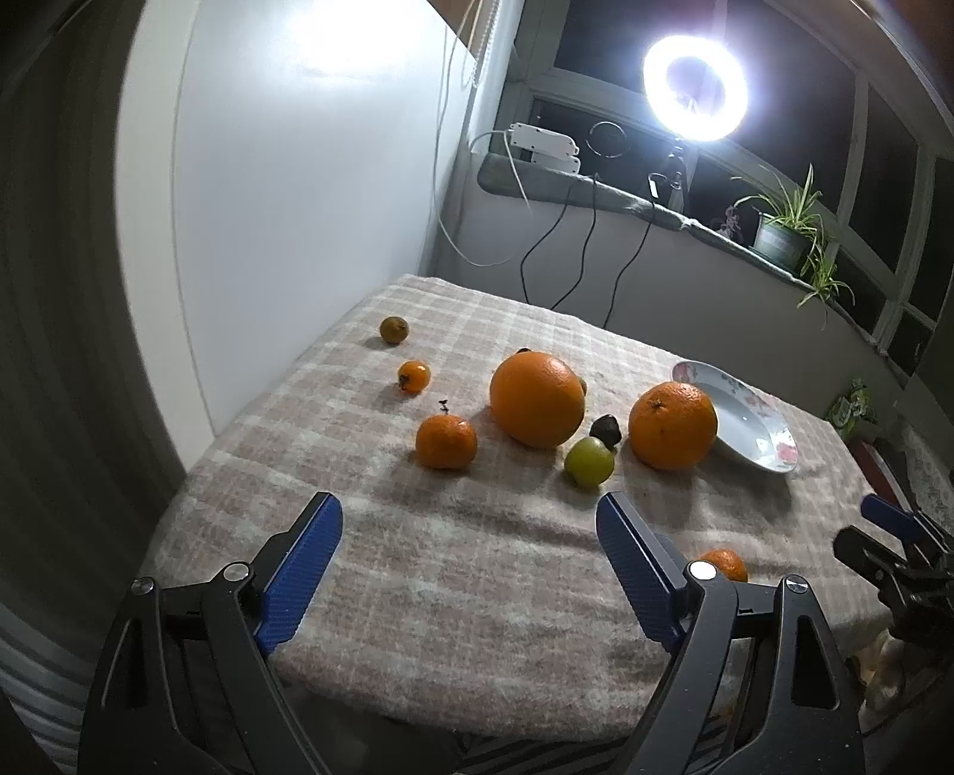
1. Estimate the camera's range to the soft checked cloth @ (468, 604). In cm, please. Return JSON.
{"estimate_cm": 15.7}
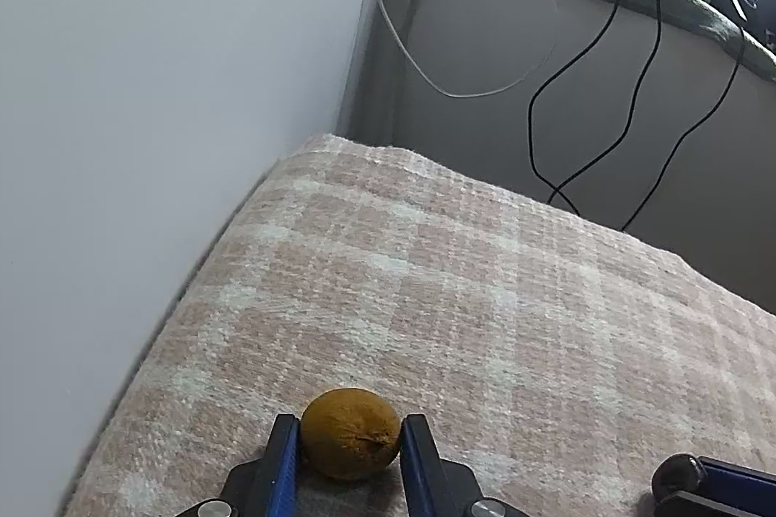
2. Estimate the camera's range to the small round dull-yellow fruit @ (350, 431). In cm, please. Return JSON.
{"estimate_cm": 10.9}
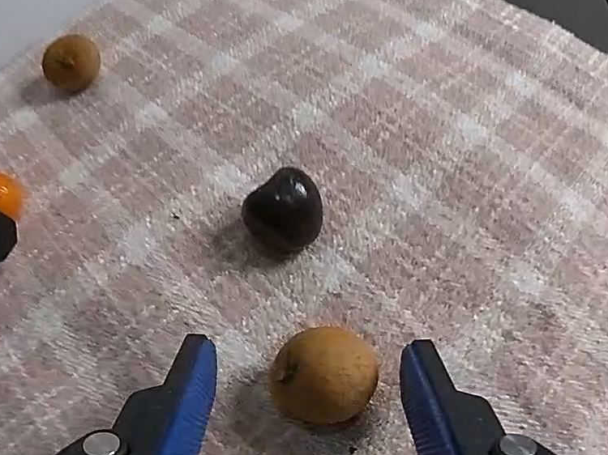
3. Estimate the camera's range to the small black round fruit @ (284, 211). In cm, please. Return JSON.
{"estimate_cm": 14.6}
